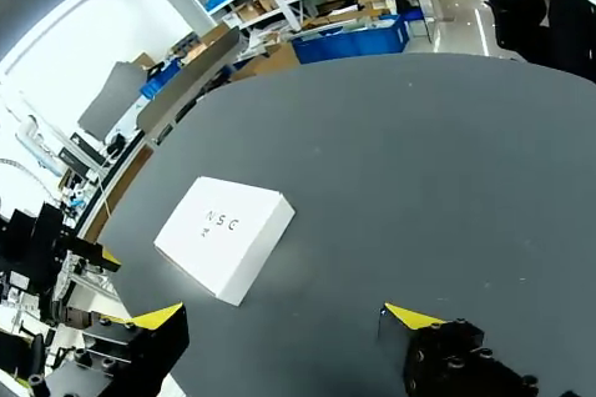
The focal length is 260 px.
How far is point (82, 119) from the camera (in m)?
2.15
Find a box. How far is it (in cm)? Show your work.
Location: (225, 234)
Edge pixels: (193, 278), (250, 186)
Size in pixels = sqrt((250 - 193)**2 + (278 - 186)**2) = 108 px
Real size ~ 13.9 cm
Distance from the camera = focal length * real size / size in pixels = 260 * 13.9 / 108 = 33.5 cm
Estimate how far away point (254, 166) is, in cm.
44.1
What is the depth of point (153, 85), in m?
1.88
